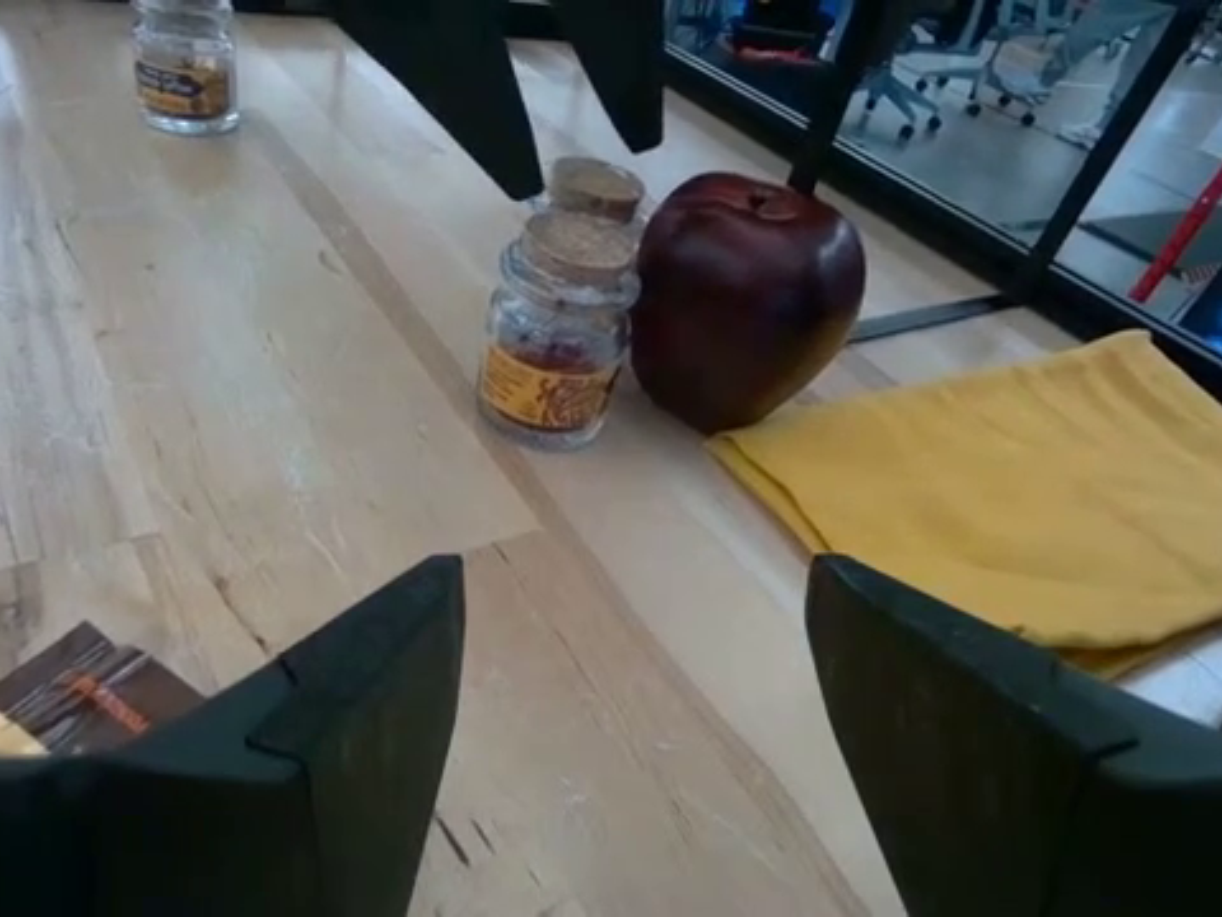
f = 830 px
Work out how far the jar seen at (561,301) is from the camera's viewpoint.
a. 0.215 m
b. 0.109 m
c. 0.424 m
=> a. 0.215 m
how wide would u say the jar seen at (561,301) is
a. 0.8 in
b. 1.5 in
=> b. 1.5 in
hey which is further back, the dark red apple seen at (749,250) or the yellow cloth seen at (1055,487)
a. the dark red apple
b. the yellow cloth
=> b. the yellow cloth
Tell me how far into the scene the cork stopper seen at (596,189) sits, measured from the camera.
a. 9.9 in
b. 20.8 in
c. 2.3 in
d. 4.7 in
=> a. 9.9 in
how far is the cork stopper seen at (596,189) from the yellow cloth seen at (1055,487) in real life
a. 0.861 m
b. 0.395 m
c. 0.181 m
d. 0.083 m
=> c. 0.181 m
